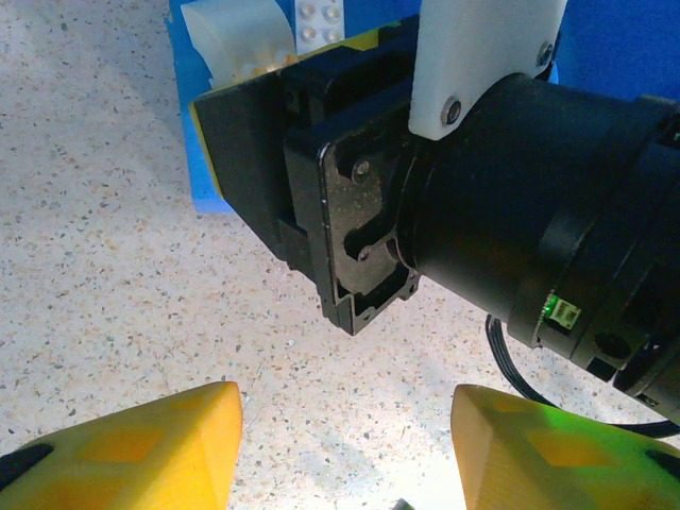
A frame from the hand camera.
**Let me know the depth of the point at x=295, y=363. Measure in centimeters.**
The point at x=295, y=363 appears at a camera distance of 25.2 centimeters.

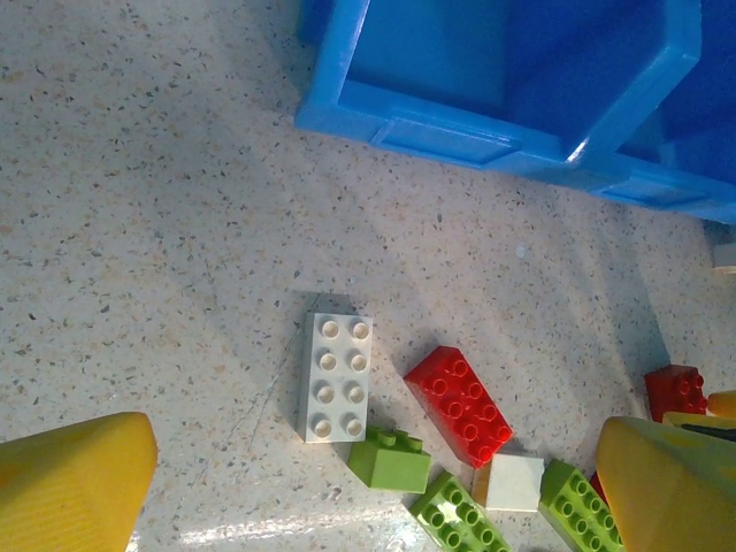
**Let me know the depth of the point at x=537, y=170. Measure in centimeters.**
The point at x=537, y=170 appears at a camera distance of 25.3 centimeters.

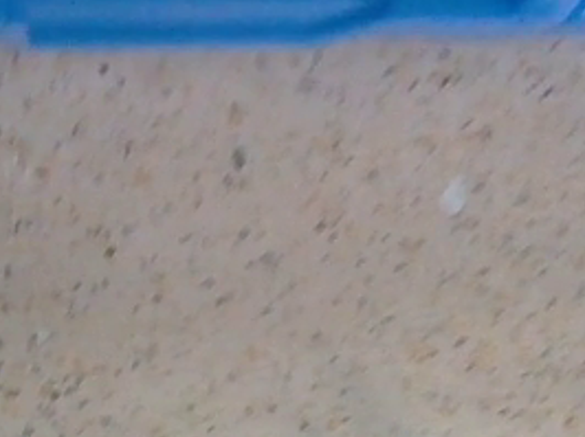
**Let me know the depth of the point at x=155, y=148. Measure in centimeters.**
The point at x=155, y=148 appears at a camera distance of 21.8 centimeters.

